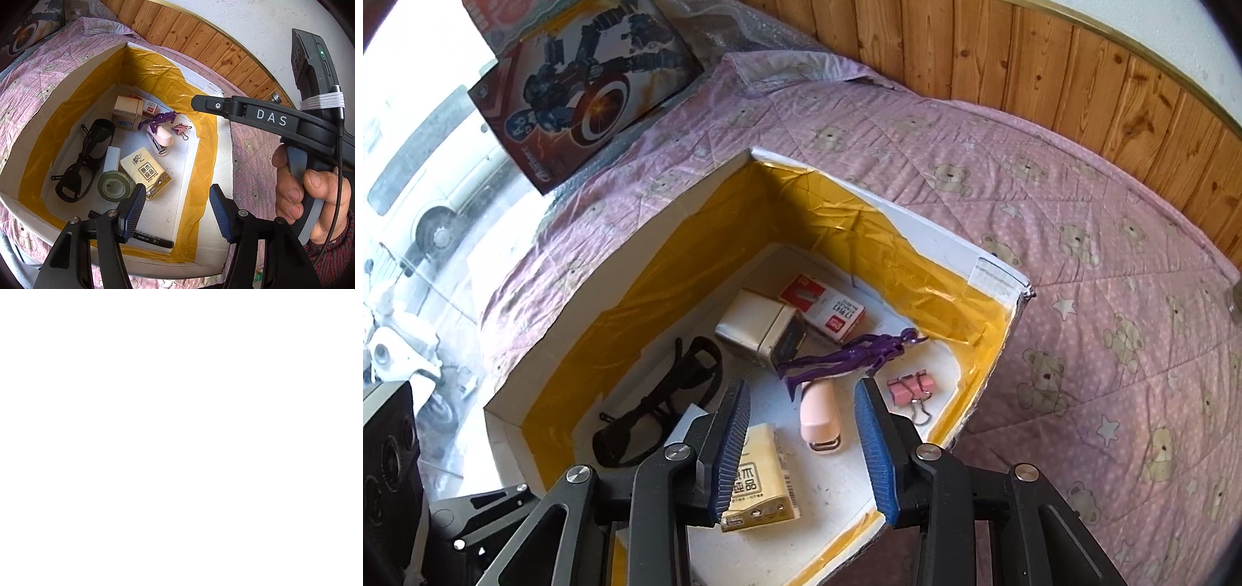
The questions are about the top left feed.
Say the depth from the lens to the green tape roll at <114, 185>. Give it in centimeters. Estimated at 17.8 cm.
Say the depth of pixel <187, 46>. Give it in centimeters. Estimated at 50.6 cm.
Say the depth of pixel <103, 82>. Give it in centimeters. Estimated at 20.5 cm.
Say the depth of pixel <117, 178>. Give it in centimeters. Estimated at 17.4 cm.
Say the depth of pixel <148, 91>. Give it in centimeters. Estimated at 28.7 cm.
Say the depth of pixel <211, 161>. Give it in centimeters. Estimated at 20.2 cm.
